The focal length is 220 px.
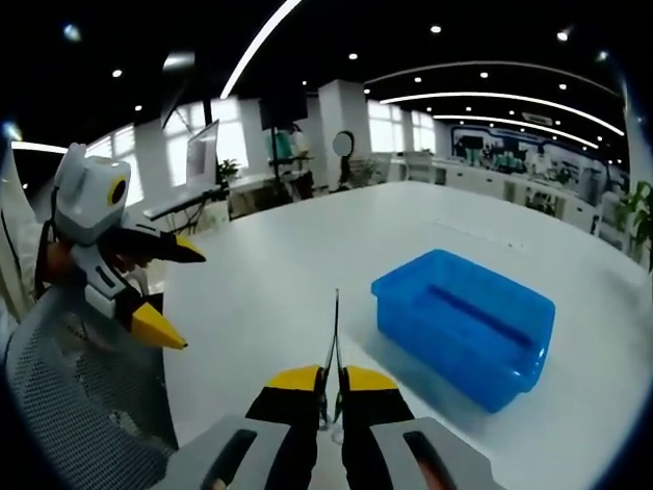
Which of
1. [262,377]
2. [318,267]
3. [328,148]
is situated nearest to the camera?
[262,377]

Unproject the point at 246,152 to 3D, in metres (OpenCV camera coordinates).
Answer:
(-1.653, -1.955, 4.102)

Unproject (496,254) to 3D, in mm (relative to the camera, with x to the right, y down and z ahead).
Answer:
(313, 11, 318)

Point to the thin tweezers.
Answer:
[335,342]

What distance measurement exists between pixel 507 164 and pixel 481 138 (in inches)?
34.65

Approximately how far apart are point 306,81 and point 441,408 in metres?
5.023

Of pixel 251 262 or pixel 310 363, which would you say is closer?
pixel 310 363

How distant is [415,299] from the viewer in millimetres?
238

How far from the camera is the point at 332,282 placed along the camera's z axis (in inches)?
11.74

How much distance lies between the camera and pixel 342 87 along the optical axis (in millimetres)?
3475

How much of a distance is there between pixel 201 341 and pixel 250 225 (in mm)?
429

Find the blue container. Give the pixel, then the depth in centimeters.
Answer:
(465, 321), 19.2 centimeters

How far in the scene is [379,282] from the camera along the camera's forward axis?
7.69 inches

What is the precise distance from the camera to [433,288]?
247 mm

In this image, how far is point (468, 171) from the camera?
210.7 centimetres

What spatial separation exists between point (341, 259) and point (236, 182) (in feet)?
7.999

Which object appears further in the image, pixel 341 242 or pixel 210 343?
pixel 341 242

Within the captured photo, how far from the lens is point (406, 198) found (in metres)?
0.726

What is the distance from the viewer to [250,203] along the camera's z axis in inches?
108.83
